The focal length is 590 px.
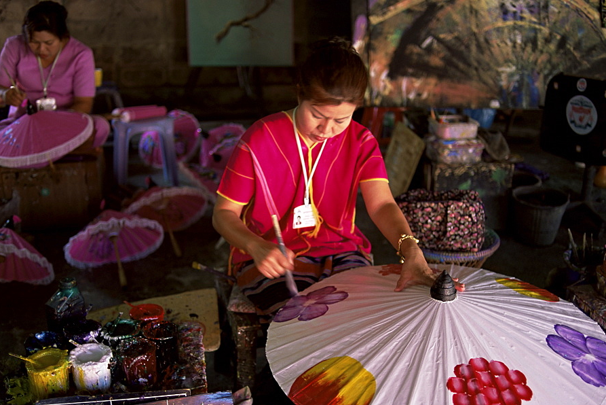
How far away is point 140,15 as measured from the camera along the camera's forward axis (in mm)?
6647

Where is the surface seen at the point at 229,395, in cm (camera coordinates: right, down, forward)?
(-19, 49, 151)

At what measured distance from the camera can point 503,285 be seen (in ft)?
5.82

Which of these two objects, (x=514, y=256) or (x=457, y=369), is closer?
(x=457, y=369)

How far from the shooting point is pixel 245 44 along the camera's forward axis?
268 inches

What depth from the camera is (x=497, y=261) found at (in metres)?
3.59

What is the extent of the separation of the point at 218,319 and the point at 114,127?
272 centimetres

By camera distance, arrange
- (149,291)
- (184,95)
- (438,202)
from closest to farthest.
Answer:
(438,202)
(149,291)
(184,95)

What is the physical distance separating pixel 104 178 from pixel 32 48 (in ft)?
3.51

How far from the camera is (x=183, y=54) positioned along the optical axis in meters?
6.90

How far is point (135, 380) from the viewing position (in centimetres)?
158

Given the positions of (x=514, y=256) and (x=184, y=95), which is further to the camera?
(x=184, y=95)

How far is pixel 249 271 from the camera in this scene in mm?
2144

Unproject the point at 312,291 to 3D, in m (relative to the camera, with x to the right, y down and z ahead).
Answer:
(0.03, 0.28, 1.84)

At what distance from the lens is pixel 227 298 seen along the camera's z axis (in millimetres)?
2236

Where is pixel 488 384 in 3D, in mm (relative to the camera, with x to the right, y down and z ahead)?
(414, 407, 1320)

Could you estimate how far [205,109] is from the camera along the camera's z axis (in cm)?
708

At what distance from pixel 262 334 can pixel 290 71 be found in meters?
5.38

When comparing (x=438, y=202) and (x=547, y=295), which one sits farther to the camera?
(x=438, y=202)

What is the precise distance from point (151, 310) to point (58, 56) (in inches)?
111

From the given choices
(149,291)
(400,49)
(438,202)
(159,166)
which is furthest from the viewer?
(159,166)

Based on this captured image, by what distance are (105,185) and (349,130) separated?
290 centimetres

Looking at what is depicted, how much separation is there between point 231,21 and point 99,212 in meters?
3.41
